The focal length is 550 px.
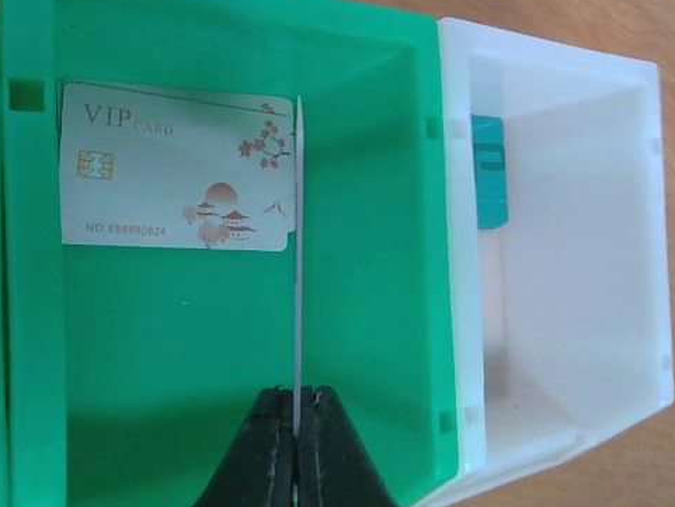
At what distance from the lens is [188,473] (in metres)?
0.201

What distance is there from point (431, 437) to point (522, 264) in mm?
140

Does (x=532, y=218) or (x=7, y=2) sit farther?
(x=532, y=218)

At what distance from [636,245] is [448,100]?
0.393ft

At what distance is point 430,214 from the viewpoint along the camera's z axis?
0.549 ft

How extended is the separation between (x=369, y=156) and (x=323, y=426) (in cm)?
12.3

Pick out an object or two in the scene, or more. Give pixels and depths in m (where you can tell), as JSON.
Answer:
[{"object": "thin card", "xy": [298, 243]}, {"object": "white VIP card", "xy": [180, 184], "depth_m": 0.195}]

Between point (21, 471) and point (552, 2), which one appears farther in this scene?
point (552, 2)

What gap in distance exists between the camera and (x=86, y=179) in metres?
0.176

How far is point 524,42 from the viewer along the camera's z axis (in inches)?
7.51

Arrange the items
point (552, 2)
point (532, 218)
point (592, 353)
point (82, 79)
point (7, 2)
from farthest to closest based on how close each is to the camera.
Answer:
point (552, 2)
point (532, 218)
point (592, 353)
point (82, 79)
point (7, 2)

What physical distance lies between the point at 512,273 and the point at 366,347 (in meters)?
0.126

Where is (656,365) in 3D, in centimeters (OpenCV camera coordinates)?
(12.8, 4.5, 23.5)

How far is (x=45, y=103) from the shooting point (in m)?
0.109

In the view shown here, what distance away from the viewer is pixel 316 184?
21.4cm

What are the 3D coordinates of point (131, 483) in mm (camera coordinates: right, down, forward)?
(-72, 81, 190)

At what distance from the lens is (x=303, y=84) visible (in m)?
0.199

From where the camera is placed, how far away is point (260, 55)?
165 mm
